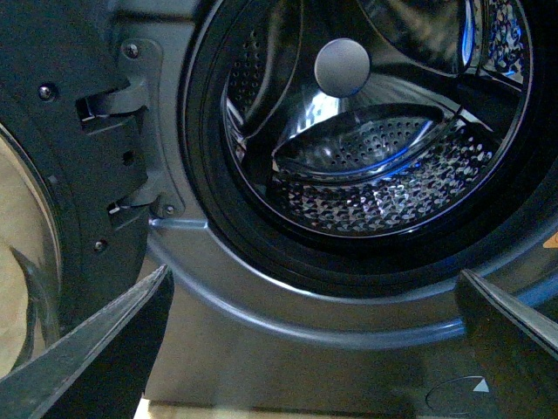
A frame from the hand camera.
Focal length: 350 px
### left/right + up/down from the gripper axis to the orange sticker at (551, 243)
26.0 cm to the right, then 12.9 cm down

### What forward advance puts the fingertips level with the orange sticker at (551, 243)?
20.1 cm

